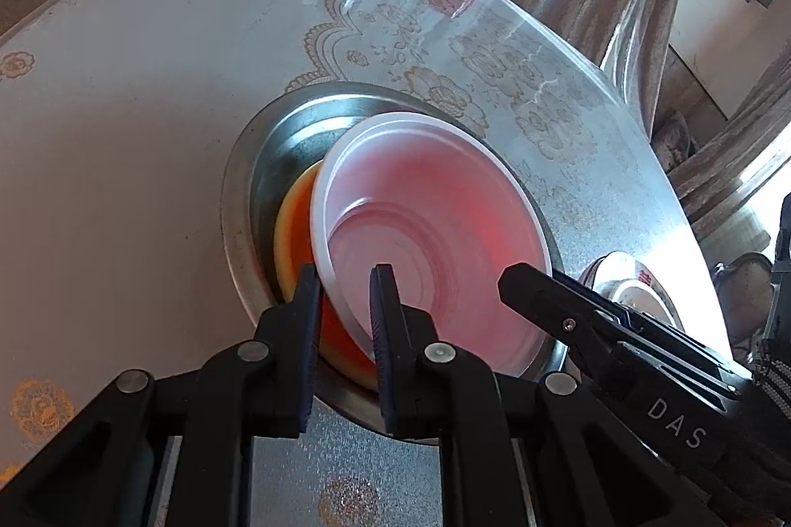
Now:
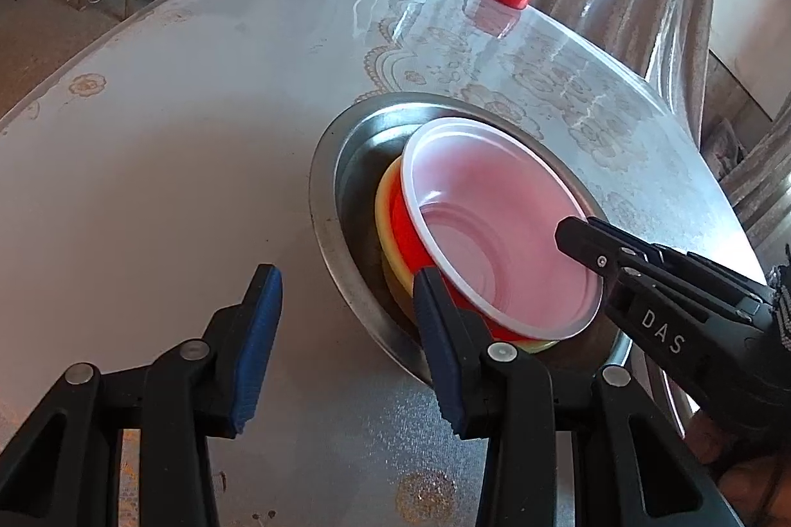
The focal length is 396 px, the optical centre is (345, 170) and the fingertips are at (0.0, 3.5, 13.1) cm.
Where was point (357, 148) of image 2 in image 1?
[279, 145]
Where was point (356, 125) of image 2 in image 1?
[281, 119]
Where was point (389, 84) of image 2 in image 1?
[328, 64]
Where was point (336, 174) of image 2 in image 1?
[253, 176]
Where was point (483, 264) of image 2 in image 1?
[423, 267]
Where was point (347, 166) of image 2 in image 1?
[264, 163]
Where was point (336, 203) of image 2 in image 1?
[250, 210]
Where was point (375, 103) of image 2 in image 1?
[306, 93]
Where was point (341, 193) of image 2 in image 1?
[254, 195]
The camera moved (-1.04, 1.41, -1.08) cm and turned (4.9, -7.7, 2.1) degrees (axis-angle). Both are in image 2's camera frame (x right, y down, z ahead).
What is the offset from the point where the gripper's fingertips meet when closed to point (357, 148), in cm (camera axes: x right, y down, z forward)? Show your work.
In image 1: (279, 145)
Lens distortion: small
Corrected for the turn = (279, 145) rotated by (-4.9, 7.7, -2.1) degrees = (333, 180)
Parallax in y = 180 - 148 = 32 px
Pixels from centre = 180 - 170 = 10 px
Depth = (focal length × move down - pixels from centre × move ahead) / parallax = (396 × 1.41 - 10 × (-1.08)) / 32 = (558.36 - (-10.8)) / 32 = 569.16 / 32 = 17.8 cm
Right of the camera = (x - centre x) × depth / focal length = (357 - 345) × 17.8 / 396 = 0.5 cm
Down from the camera = (y - centre y) × depth / focal length = (148 - 170) × 17.8 / 396 = -1.0 cm
From the fingertips = (right, down, depth) - fingertips = (0.5, -1.0, 17.8) - (0.0, 3.5, 13.1) = (0.5, -4.5, 4.7) cm
Between the fingers? no
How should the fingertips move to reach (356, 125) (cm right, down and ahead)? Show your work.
In image 1: (281, 119)
Lens distortion: small
Corrected for the turn = (281, 119) rotated by (-4.9, 7.7, -2.1) degrees = (334, 155)
Parallax in y = 155 - 125 = 30 px
Pixels from centre = 155 - 170 = -15 px
Depth = (focal length × move down - pixels from centre × move ahead) / parallax = (396 × 1.41 - (-15) × (-1.08)) / 30 = (558.36 - 16.2) / 30 = 542.16 / 30 = 18.1 cm
Right of the camera = (x - centre x) × depth / focal length = (356 - 345) × 18.1 / 396 = 0.5 cm
Down from the camera = (y - centre y) × depth / focal length = (125 - 170) × 18.1 / 396 = -2.1 cm
From the fingertips = (right, down, depth) - fingertips = (0.5, -2.1, 18.1) - (0.0, 3.5, 13.1) = (0.5, -5.6, 5.0) cm
Between the fingers? no
